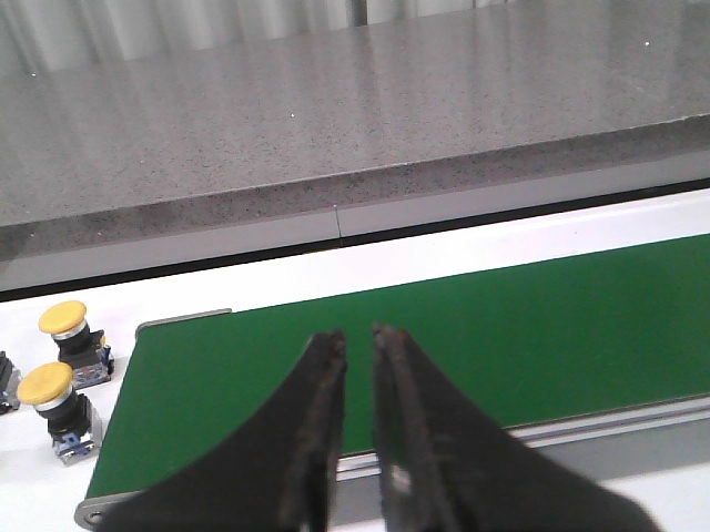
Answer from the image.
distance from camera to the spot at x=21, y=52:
106cm
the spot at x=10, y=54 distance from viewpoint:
106cm
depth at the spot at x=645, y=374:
35cm
